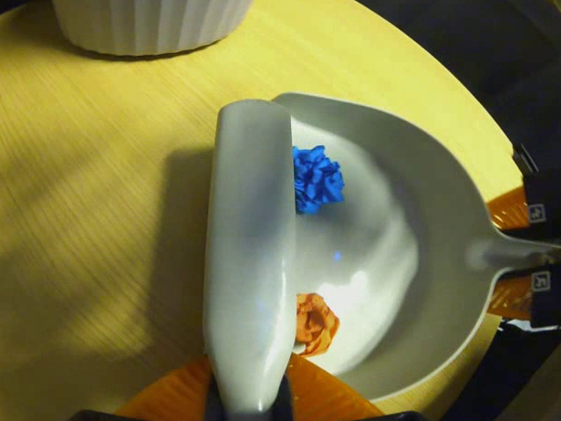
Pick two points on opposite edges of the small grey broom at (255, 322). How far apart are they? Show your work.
Real size ~ 3.2 cm
Endpoints: (203, 321), (289, 323)
Size in pixels = sqrt((289 - 203)**2 + (323 - 321)**2) = 86 px
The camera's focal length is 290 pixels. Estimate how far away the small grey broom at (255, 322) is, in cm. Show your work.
Distance = focal length * real size / size in pixels = 290 * 3.2 / 86 = 10.8 cm
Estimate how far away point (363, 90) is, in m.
0.24
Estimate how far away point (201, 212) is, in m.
0.18
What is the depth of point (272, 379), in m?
0.10
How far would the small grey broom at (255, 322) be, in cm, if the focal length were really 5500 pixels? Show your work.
Distance = focal length * real size / size in pixels = 5500 * 3.2 / 86 = 204.7 cm
